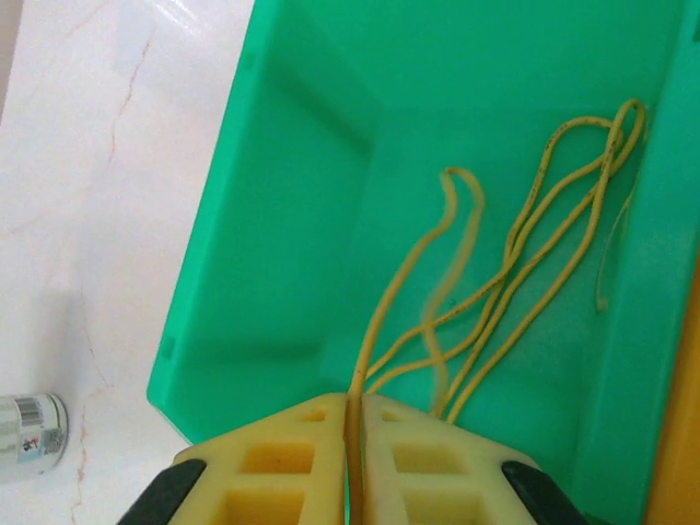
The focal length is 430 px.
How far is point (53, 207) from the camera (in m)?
0.32
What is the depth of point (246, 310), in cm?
14.2
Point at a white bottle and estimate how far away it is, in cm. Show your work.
Pixel: (33, 420)
Edge pixels: (33, 395), (33, 475)
Span in pixels = 475 - 395 = 80 px
True span ≈ 4.7 cm
Depth = focal length · true span / span in pixels = 430 · 4.7 / 80 = 25.3 cm
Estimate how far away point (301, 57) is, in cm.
13.9
